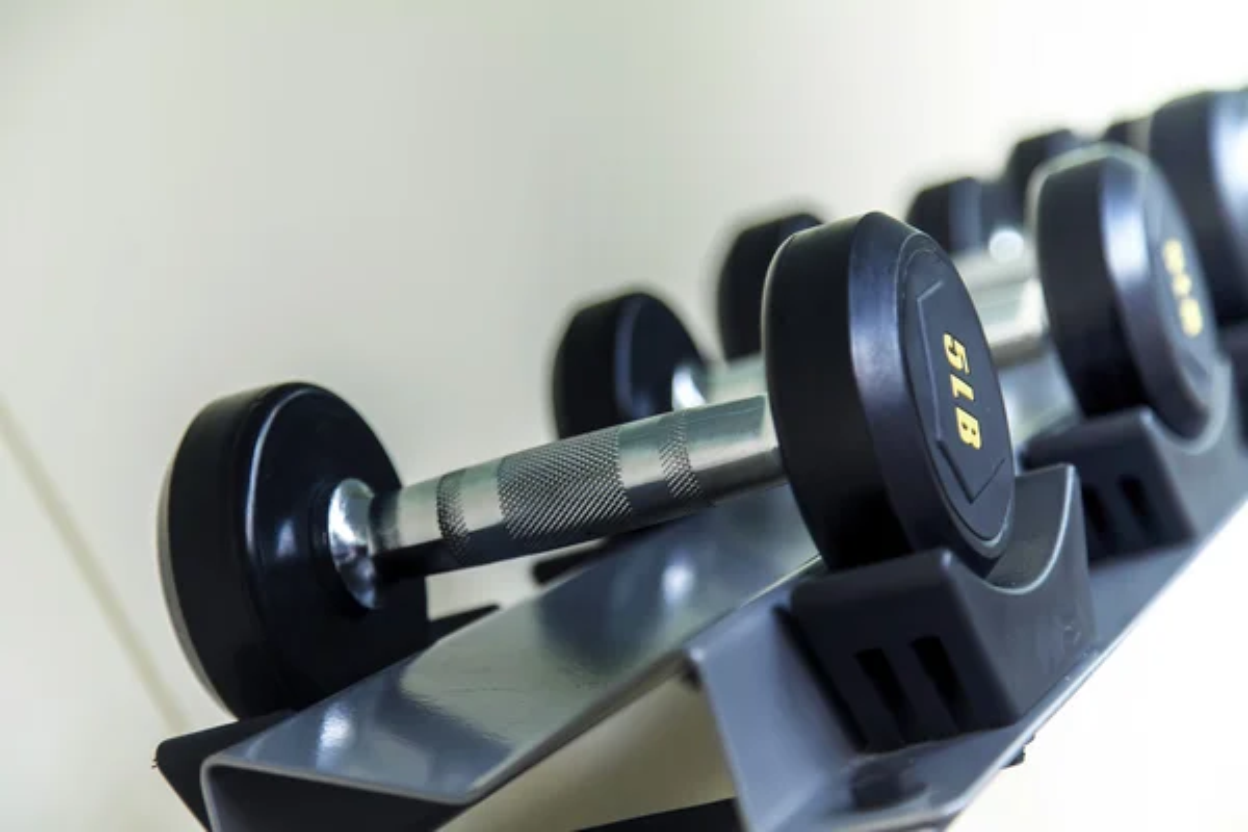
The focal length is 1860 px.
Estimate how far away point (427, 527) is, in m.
0.499
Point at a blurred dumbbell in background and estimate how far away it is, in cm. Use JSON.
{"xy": [1028, 308], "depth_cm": 60.2}
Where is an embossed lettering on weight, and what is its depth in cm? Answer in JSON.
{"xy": [962, 392], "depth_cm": 43.6}
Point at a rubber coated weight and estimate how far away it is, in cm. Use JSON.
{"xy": [885, 398], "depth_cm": 40.4}
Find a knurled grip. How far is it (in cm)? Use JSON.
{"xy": [568, 491], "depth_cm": 47.8}
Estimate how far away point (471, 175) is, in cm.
71.2
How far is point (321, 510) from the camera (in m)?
0.492
